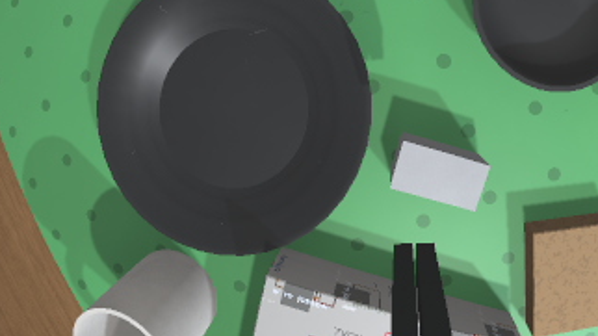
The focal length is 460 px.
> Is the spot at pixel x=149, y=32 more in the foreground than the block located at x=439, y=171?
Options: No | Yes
No
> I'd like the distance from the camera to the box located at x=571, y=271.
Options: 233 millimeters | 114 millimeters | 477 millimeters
233 millimeters
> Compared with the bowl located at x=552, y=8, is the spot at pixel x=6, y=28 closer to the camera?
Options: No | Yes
No
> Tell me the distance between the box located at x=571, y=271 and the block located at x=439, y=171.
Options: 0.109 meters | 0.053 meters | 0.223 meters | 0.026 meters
0.109 meters
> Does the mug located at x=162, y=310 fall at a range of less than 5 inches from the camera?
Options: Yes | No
No
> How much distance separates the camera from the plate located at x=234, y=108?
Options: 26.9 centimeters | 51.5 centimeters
26.9 centimeters
